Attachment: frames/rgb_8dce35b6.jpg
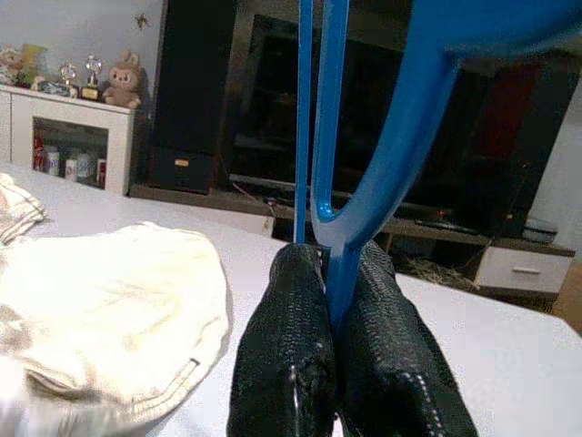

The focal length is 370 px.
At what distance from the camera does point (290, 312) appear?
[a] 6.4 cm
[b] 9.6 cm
a
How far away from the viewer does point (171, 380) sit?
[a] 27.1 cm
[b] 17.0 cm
a
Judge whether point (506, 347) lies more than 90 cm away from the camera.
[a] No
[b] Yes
a
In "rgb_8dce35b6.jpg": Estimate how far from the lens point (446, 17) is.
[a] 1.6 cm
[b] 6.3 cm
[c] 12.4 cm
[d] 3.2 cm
b
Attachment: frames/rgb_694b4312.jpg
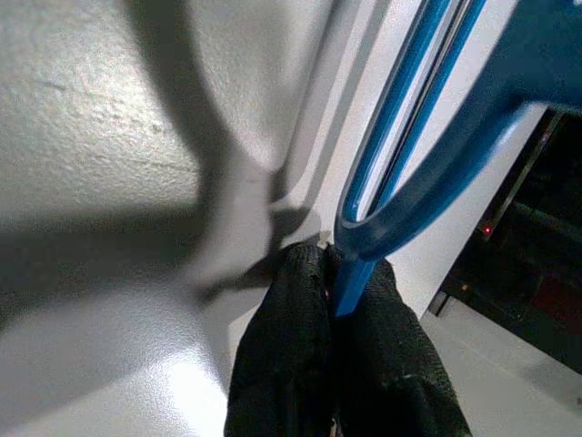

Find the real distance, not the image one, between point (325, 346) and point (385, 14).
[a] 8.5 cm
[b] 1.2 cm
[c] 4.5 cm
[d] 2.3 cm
a
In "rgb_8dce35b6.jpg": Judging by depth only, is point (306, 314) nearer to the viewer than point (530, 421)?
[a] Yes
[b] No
a
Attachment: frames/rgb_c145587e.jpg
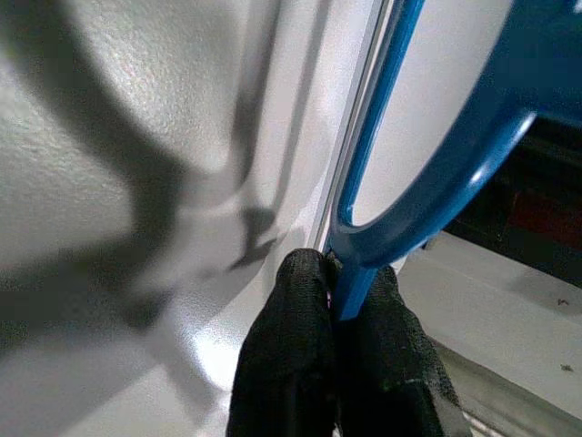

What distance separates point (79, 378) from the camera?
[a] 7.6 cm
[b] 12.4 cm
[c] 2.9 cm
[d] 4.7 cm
a
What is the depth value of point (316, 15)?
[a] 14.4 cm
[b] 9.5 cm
b
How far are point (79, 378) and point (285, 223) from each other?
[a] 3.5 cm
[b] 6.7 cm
b
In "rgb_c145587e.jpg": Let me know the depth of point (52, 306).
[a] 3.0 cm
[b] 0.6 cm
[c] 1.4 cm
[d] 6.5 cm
d
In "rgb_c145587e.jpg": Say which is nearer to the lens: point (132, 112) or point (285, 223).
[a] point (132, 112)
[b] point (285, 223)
a
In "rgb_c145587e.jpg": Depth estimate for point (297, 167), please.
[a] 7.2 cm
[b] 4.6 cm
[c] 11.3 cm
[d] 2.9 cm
c
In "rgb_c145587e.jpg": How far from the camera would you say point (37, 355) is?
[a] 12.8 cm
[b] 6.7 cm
b
